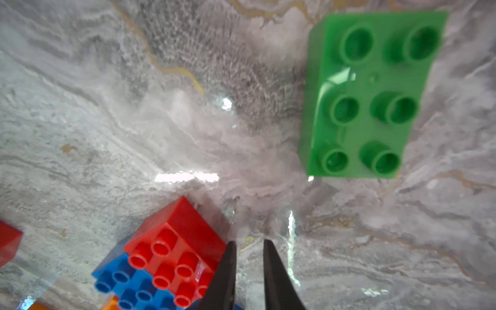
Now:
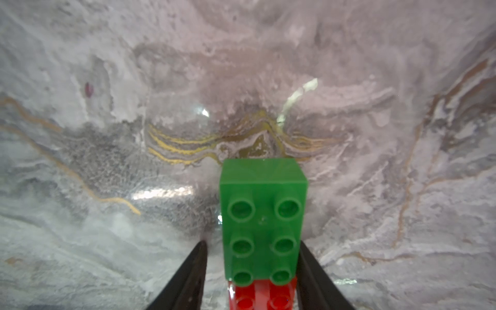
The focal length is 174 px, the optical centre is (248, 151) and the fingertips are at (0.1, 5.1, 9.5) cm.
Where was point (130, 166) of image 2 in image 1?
[201, 20]
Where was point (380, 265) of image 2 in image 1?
[485, 196]
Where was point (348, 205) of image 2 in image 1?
[463, 94]
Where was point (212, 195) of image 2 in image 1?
[289, 68]
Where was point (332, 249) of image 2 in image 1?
[425, 164]
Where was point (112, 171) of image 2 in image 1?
[180, 28]
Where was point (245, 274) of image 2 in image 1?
[342, 156]
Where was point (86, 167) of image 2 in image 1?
[152, 21]
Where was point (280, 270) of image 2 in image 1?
[388, 153]
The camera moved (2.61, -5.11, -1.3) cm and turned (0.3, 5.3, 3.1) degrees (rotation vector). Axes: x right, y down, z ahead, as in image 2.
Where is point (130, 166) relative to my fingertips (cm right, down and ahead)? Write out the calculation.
Same point in image 1: (201, 20)
Lens distortion: small
With the camera's turn undone = (201, 20) rotated by (-0.3, -5.3, -3.1) degrees = (176, 21)
Disparity in y = 21 - 166 = -145 px
Pixels from centre = 21 - 151 = -130 px
Depth = (focal length × move down - pixels from centre × move ahead) / disparity = (174 × (-5.11) - (-130) × (-1.3)) / (-145) = (-889.14 - 169) / (-145) = -1058.14 / (-145) = 7.3 cm
Right of the camera = (x - centre x) × depth / focal length = (130 - 248) × 7.3 / 174 = -5.0 cm
Down from the camera = (y - centre y) × depth / focal length = (166 - 151) × 7.3 / 174 = 0.6 cm
Offset = (right, down, depth) - fingertips = (-5.0, 0.6, 7.3) - (0.1, 5.1, 9.5) = (-5.1, -4.5, -2.2) cm
Would the fingertips close on that exact spot? no
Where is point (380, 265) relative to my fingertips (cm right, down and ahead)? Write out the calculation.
Same point in image 1: (485, 196)
Lens distortion: small
With the camera's turn undone = (485, 196) rotated by (-0.3, -5.3, -3.1) degrees = (446, 181)
Disparity in y = 181 - 265 = -84 px
Pixels from centre = 181 - 151 = 30 px
Depth = (focal length × move down - pixels from centre × move ahead) / disparity = (174 × (-5.11) - 30 × (-1.3)) / (-84) = (-889.14 - (-39)) / (-84) = -850.14 / (-84) = 10.1 cm
Right of the camera ≈ 7.7 cm
Down from the camera ≈ 6.2 cm
Offset = (right, down, depth) - fingertips = (7.7, 6.2, 10.1) - (0.1, 5.1, 9.5) = (7.6, 1.1, 0.6) cm
Would the fingertips close on that exact spot? no
